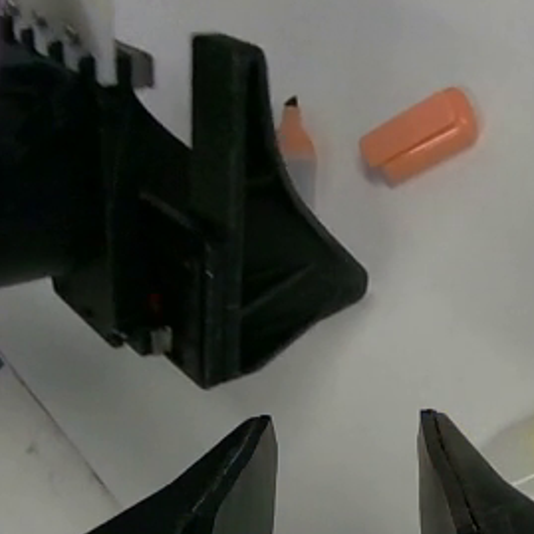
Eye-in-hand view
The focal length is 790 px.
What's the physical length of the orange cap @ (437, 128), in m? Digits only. 0.046
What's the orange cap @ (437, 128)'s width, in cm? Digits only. 2.3
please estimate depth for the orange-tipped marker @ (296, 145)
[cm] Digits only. 33.3
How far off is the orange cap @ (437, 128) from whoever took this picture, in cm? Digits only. 29.9
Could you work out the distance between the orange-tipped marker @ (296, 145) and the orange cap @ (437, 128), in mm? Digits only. 66
